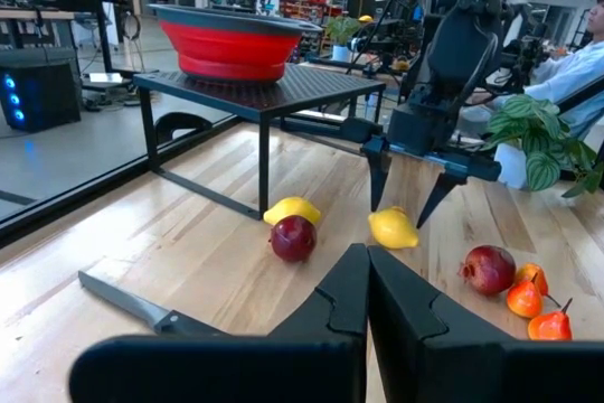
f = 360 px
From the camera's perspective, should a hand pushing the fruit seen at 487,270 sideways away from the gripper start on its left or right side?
left

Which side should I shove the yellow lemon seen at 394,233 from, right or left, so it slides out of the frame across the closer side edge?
left

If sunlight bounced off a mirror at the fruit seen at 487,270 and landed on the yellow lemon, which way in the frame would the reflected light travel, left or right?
left

